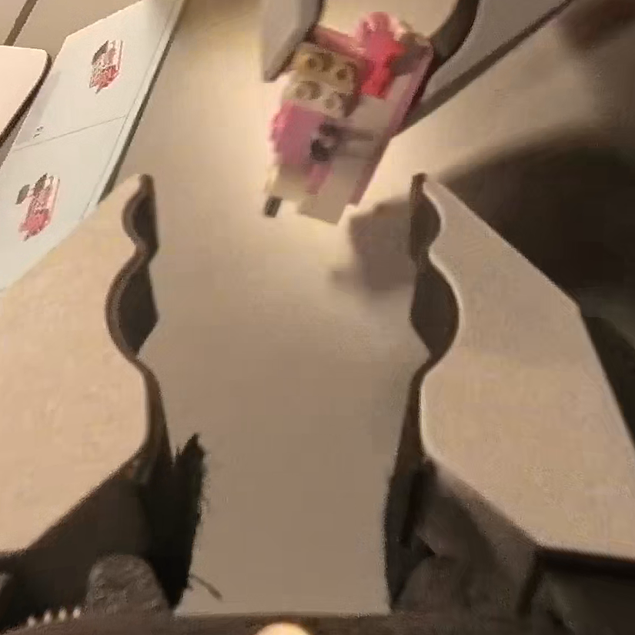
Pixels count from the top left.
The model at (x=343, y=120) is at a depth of 16.2 centimeters.
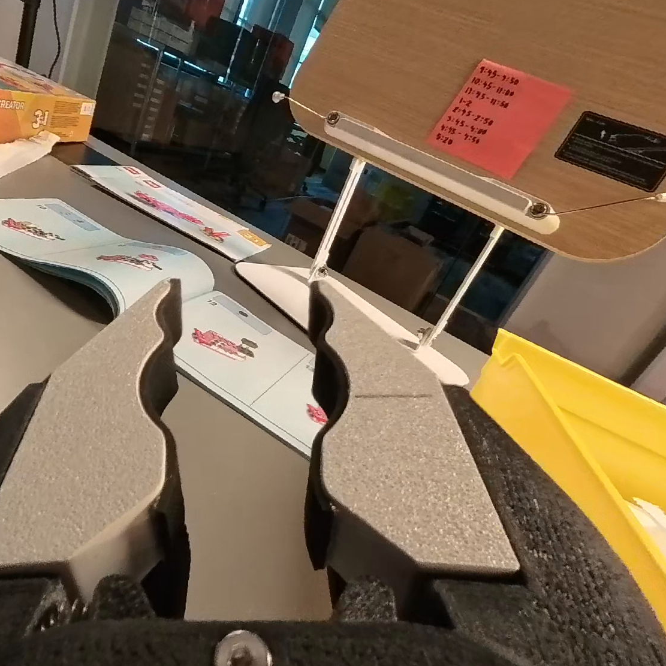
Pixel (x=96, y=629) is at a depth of 4.9 centimeters.
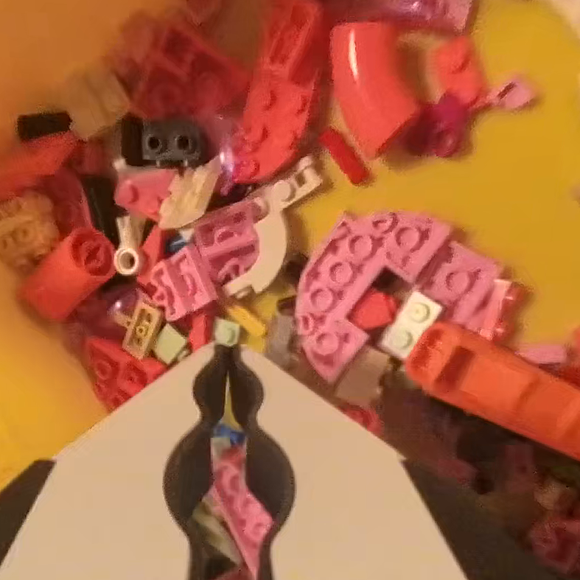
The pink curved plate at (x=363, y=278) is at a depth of 15.7 centimeters.
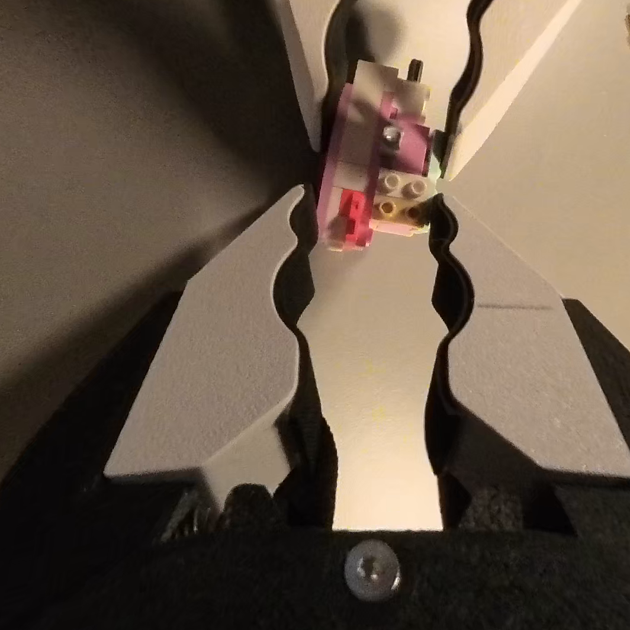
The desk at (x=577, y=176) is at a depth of 19.7 centimeters.
